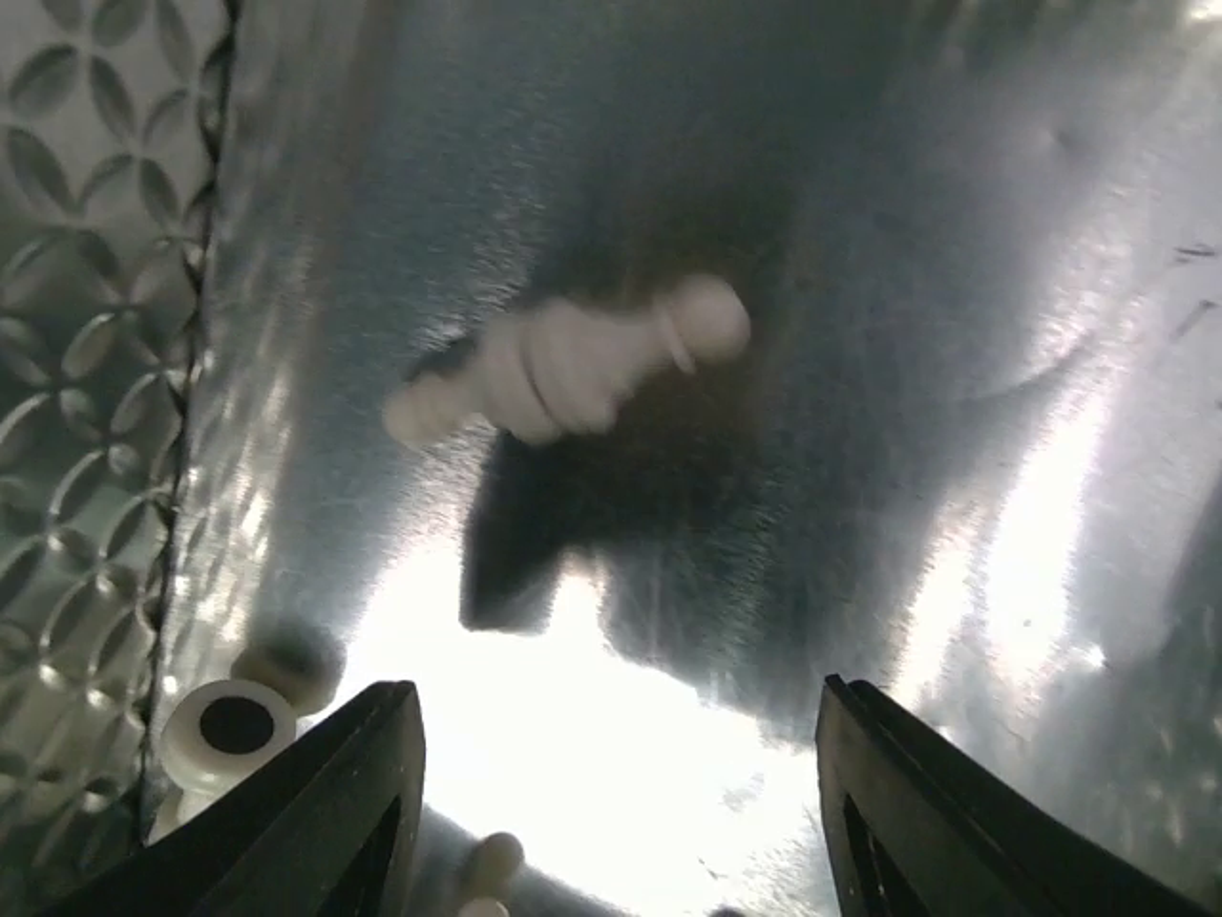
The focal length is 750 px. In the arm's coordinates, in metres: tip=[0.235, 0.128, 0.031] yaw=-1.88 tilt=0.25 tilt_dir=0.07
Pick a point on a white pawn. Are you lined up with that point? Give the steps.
White pawn: pixel (554, 371)
Where the gripper would land: (630, 659)
Error right in the picture ≈ -0.011 m
Error up in the picture ≈ 0.044 m
Picture right, in the arm's axes = (cos(yaw), sin(yaw)) = (cos(-1.88), sin(-1.88)) = (-0.304, -0.953)
Picture up, in the arm's axes = (-sin(yaw), cos(yaw)) = (0.953, -0.304)
Move = error right * picture right + error up * picture up = -0.011 * (-0.304, -0.953) + 0.044 * (0.953, -0.304) = (0.045, -0.003) m
Target = tip + move = (0.235, 0.128) + (0.045, -0.003) = (0.280, 0.125) m
Distance to move = sqrt(0.045^2 + (-0.003)^2) = 0.045 m
Lined up (within 0.02 m)? 0.045 >= 0.02, so no
